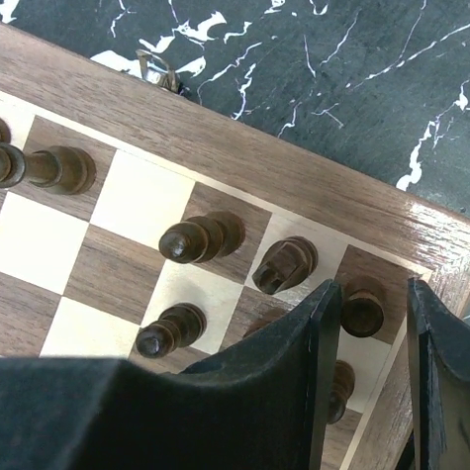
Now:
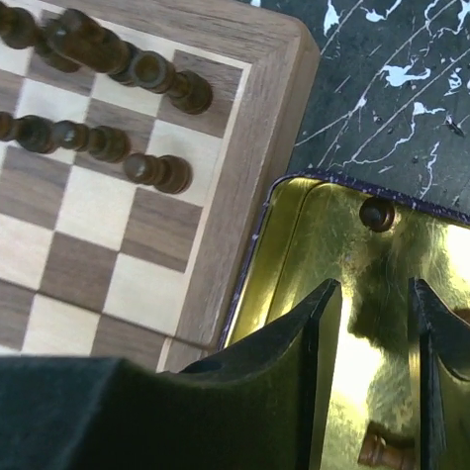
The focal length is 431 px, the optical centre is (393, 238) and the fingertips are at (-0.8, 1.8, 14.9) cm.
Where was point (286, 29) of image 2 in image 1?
out of view
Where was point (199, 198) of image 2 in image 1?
[360, 404]
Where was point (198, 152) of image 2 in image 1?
[364, 357]
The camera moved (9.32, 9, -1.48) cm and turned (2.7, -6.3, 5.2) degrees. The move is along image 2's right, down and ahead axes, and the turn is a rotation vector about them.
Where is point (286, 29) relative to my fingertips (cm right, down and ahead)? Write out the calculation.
Same point in image 1: out of view, so can't triangulate
Depth ≈ 17.6 cm
Right of the camera = (x - centre x) * depth / focal length = (286 - 393) * 17.6 / 431 = -4.4 cm
Down from the camera = (y - centre y) * depth / focal length = (29 - 238) * 17.6 / 431 = -8.5 cm
Offset = (right, down, depth) - fingertips = (-4.4, -8.5, 17.6) - (-0.8, 1.8, 14.9) = (-3.6, -10.3, 2.7) cm
Between the fingers? no
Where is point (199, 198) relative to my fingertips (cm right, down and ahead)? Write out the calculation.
Same point in image 1: (360, 404)
Lens distortion: small
Without the rotation = (360, 404) rotated by (-2.7, 6.3, -5.2) degrees = (424, 428)
Shift in y = 428 - 198 = 230 px
Pixels from centre = 428 - 238 = 190 px
Depth = (focal length * move down - pixels from centre * move ahead) / shift = (431 * 9 - 190 * (-1.48)) / 230 = (3879 - (-281.2)) / 230 = 4160.2 / 230 = 18.1 cm
Right of the camera = (x - centre x) * depth / focal length = (199 - 393) * 18.1 / 431 = -8.1 cm
Down from the camera = (y - centre y) * depth / focal length = (198 - 238) * 18.1 / 431 = -1.7 cm
Offset = (right, down, depth) - fingertips = (-8.1, -1.7, 18.1) - (-0.8, 1.8, 14.9) = (-7.3, -3.5, 3.2) cm
Between the fingers? no
